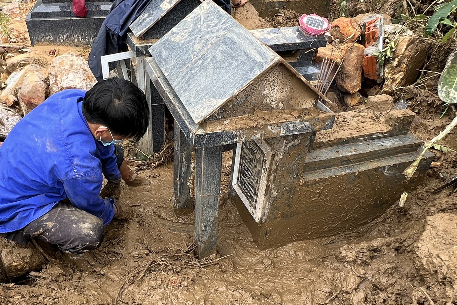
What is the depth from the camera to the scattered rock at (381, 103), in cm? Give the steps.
Opposite edges: (365, 105), (393, 102)
Physical size across the view: about 23.6 cm
Size in the image = sqrt((393 - 365)^2 + (105 - 102)^2) = 28 px
Focal length: about 360 px
Depth = focal length * physical size / size in the image = 360 * 23.6 / 28 = 303.4 cm
